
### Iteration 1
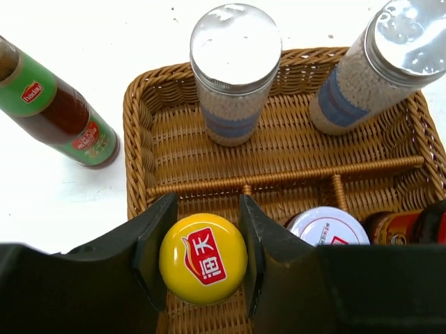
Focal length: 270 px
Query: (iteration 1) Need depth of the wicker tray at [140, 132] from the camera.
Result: 0.262 m

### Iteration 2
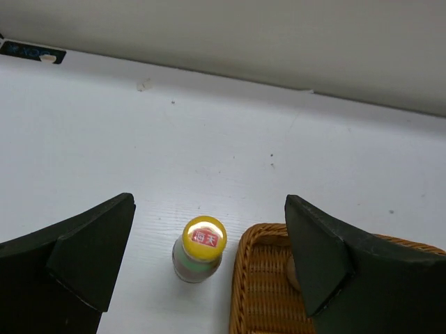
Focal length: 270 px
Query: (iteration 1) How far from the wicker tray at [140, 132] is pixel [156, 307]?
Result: 0.185 m
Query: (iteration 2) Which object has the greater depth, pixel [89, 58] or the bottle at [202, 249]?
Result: Pixel [89, 58]
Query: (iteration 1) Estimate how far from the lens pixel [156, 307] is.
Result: 0.109 m
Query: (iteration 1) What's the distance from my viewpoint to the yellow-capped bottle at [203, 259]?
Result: 0.098 m
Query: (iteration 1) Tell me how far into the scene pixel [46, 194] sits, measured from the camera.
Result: 0.300 m
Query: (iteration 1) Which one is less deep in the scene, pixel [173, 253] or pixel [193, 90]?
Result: Pixel [173, 253]
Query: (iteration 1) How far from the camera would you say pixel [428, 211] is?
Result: 0.181 m
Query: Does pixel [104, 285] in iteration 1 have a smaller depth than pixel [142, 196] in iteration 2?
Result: Yes
